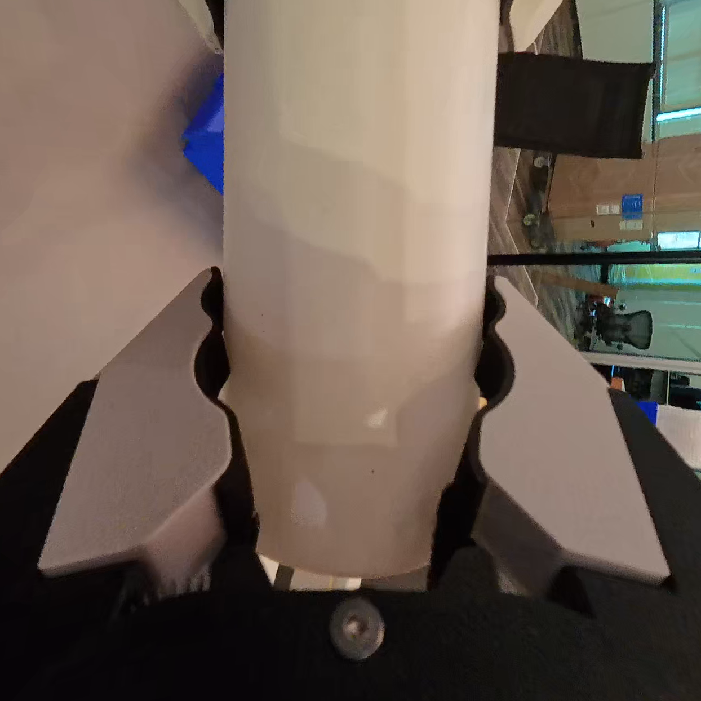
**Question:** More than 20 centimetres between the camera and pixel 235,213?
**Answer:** No

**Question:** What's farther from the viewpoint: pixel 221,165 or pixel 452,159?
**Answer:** Pixel 221,165

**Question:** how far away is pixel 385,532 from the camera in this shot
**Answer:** 10.5 centimetres

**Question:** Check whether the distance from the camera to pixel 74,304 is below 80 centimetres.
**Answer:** Yes

